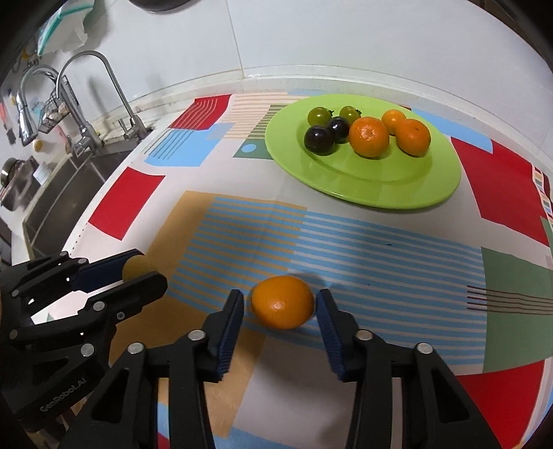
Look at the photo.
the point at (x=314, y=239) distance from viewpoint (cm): 15
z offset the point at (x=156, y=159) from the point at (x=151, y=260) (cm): 8
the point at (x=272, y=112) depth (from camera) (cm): 27
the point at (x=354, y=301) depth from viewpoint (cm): 12
